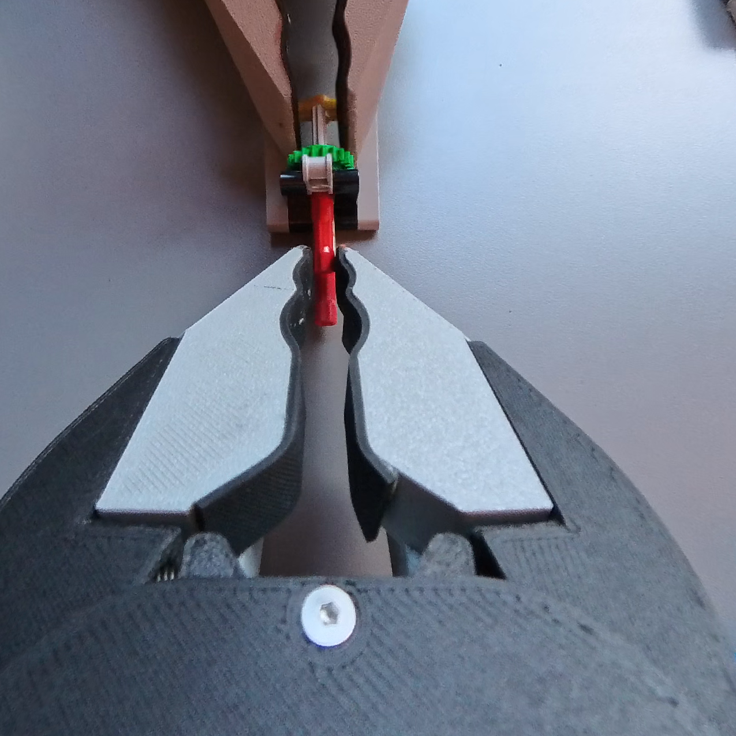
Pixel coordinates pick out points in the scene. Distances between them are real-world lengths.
A straight line from pixel [347, 503] to pixel [399, 503] would be 8.0 centimetres long.
When pixel [620, 359] and pixel [479, 8] are compared by camera distance, the farther is pixel [479, 8].
Of the two, pixel [499, 684] and pixel [51, 291], the one nearest the camera is pixel [499, 684].
In this image, the depth of pixel [569, 123] is roughly 17.4 centimetres.
The estimated depth of pixel [347, 503] from the camera is 15.0 centimetres.
